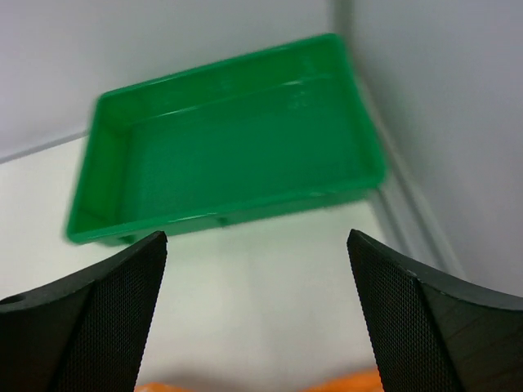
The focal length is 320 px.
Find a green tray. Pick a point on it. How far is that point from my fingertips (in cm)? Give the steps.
Where the fingertips would meet: pixel (255, 241), depth ≈ 14.9 cm
Green tray: pixel (264, 134), depth ≈ 45.0 cm
Forward = object depth - fingertip depth = 45.0 - 14.9 = 30.1 cm
Right of the fingertips ≈ 0.8 cm
Down from the fingertips ≈ -10.9 cm
Straight-line distance = sqrt(forward^2 + right^2 + down^2) = sqrt(30.1^2 + 0.8^2 + (-10.9)^2) = 32.0 cm
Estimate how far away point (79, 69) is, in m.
0.47
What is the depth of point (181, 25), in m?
0.45
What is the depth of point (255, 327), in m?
0.33
